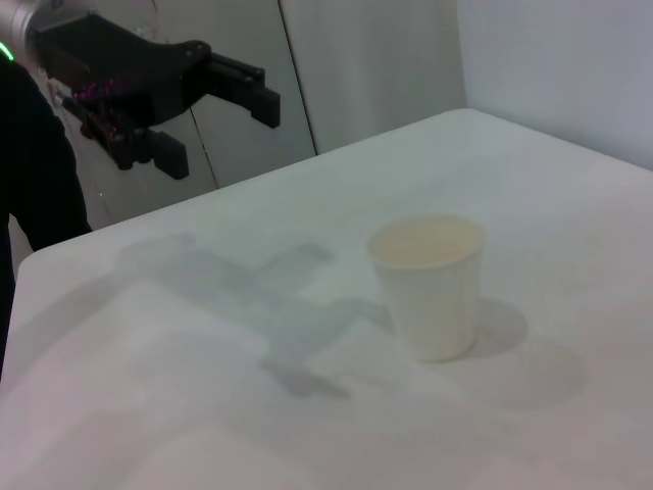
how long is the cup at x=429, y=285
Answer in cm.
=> 9.5 cm end to end.
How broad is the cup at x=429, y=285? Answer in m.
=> My estimate is 0.057 m.
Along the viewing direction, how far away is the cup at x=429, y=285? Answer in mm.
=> Roughly 366 mm from the viewpoint.
